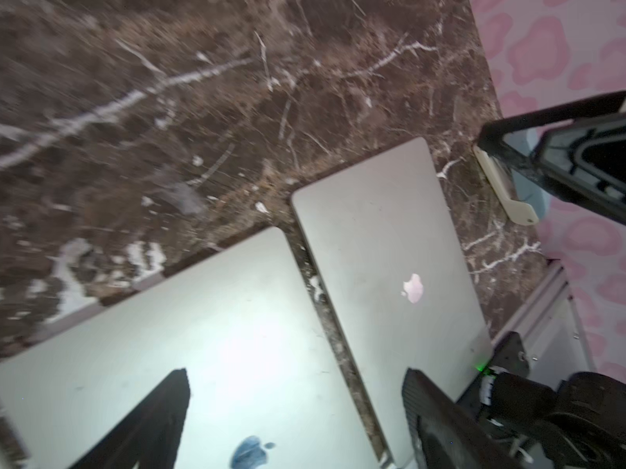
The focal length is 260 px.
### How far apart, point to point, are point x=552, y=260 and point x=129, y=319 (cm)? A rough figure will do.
They're about 71 cm apart.

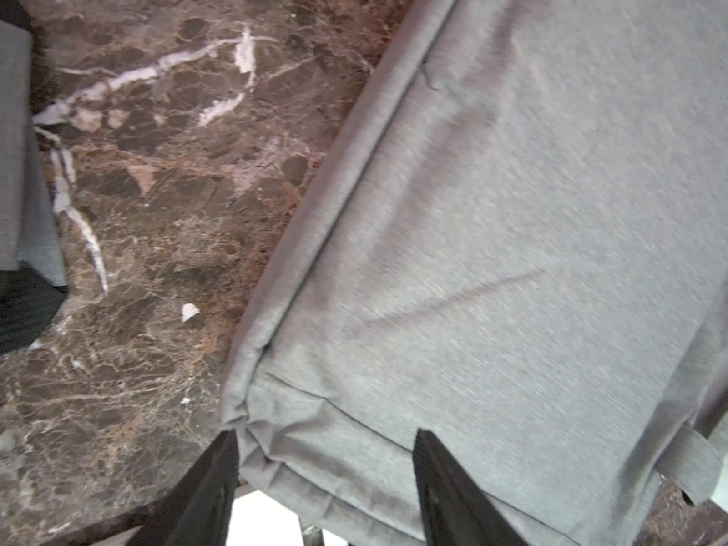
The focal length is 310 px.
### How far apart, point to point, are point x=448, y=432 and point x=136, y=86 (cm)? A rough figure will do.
They're about 24 cm apart.

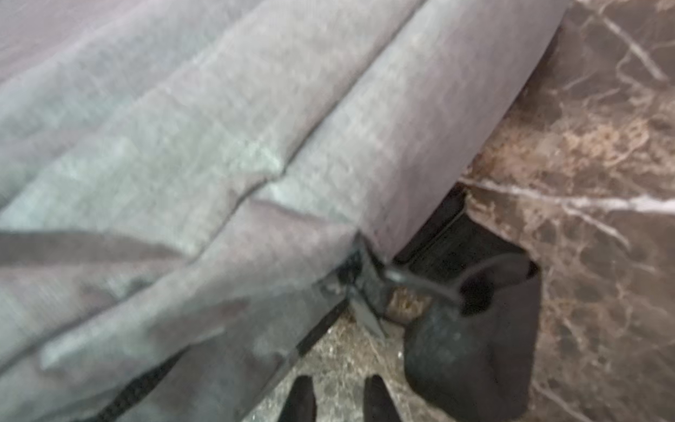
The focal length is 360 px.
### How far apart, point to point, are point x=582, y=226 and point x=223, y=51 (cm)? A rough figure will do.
They're about 15 cm apart.

